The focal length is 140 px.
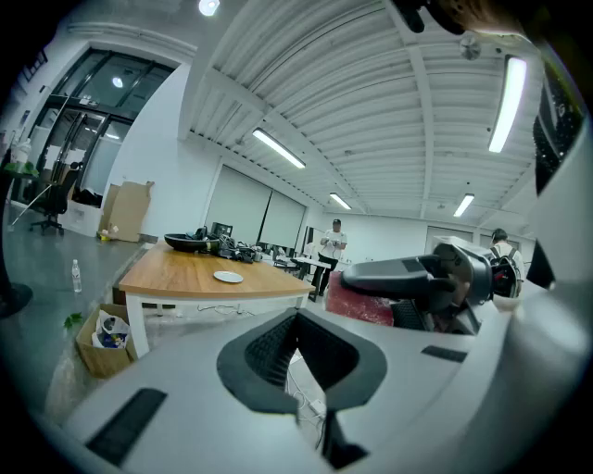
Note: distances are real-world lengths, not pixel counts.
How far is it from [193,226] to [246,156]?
7.415 ft

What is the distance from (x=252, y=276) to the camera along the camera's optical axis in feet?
2.76

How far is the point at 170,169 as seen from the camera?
2.26 meters

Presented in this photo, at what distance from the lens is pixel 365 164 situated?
99.92 inches

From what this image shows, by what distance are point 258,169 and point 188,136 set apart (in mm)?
2003

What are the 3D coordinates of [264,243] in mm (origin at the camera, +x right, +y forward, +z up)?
(-997, 4515, -162)

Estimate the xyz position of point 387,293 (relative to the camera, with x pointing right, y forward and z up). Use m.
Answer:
(0.081, 0.104, -0.049)

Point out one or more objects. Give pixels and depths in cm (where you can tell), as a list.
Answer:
- small disc (228, 277): 68.1 cm
- dark tray (190, 243): 89.2 cm
- person (333, 245)

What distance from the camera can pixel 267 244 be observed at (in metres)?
4.58

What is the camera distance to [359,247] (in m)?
4.54

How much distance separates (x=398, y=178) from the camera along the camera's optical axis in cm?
255.7

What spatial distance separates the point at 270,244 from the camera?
4.67 metres

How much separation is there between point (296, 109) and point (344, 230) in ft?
13.39

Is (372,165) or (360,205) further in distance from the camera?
(360,205)

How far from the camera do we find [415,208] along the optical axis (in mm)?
3528

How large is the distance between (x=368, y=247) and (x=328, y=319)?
4933mm

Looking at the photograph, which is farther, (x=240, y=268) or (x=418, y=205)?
(x=418, y=205)

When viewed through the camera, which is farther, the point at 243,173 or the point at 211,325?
the point at 243,173
